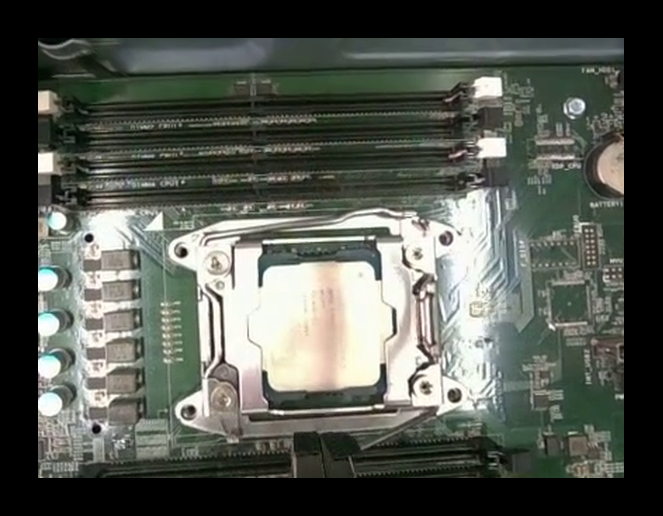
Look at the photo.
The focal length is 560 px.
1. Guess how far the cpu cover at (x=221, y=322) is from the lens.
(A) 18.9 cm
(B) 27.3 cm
(A)
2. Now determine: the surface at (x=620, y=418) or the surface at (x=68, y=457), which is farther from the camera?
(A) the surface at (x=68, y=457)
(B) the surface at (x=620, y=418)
(B)
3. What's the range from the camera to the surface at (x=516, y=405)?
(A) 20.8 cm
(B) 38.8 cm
(A)
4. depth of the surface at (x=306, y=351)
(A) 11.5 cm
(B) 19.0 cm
(B)
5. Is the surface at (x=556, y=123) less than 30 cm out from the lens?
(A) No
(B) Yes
(B)
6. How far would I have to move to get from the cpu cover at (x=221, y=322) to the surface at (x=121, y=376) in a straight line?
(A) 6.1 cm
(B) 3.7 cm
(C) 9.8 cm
(B)
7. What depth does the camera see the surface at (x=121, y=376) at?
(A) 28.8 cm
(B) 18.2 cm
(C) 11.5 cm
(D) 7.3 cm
(B)
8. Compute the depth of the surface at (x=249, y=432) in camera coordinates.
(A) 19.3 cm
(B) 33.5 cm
(A)
